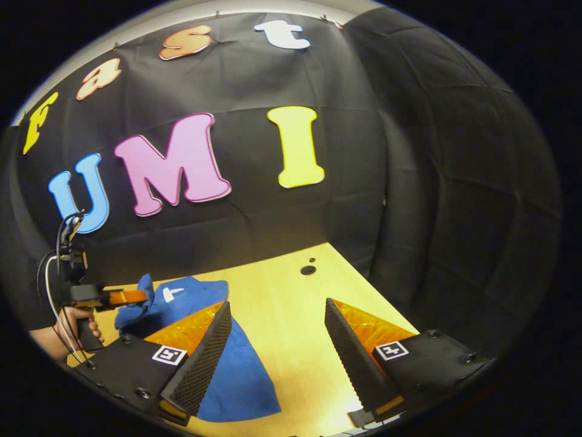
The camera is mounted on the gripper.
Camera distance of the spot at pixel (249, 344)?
Approximately 371 millimeters.
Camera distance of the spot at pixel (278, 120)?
Approximately 616 millimeters.
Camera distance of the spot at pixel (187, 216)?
Approximately 610 millimeters.
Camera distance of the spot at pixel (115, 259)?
Approximately 551 millimeters.
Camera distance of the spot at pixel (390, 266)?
Approximately 873 millimeters.
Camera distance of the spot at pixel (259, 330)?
Approximately 421 millimeters.
